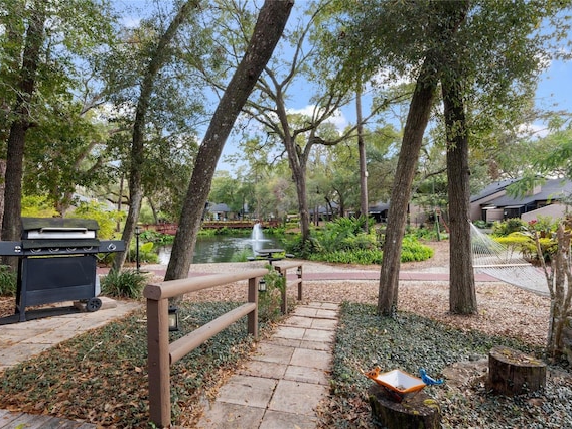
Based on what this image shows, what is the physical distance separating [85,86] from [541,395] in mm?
7797

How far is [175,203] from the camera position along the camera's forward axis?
647cm

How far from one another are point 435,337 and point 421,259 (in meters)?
6.90

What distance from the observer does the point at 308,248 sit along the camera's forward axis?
1068cm

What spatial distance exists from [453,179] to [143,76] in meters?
5.09

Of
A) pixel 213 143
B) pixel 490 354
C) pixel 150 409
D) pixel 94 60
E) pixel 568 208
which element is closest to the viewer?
pixel 150 409

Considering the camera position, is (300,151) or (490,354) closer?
(490,354)

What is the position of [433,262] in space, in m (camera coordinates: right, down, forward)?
(4.29, 1.39, 9.20)

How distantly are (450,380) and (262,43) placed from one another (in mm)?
3601

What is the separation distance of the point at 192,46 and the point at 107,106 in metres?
2.11

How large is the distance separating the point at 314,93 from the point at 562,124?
8.06 m

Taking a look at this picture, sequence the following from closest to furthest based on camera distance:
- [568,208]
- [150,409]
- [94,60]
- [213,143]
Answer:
1. [150,409]
2. [213,143]
3. [94,60]
4. [568,208]

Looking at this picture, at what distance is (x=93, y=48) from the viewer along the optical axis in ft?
16.6

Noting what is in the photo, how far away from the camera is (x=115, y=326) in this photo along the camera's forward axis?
3169 mm

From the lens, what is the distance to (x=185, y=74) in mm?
5890

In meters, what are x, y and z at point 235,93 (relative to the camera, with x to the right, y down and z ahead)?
(-0.57, -1.37, 3.58)

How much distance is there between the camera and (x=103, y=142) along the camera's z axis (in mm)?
7305

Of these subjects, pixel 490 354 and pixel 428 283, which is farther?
pixel 428 283

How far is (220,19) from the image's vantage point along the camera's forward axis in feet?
28.8

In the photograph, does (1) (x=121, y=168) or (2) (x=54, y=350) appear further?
(1) (x=121, y=168)

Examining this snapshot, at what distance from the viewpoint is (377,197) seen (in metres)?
21.5

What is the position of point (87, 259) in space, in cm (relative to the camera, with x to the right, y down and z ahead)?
(-247, 56, 392)

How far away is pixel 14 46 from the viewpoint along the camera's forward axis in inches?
165
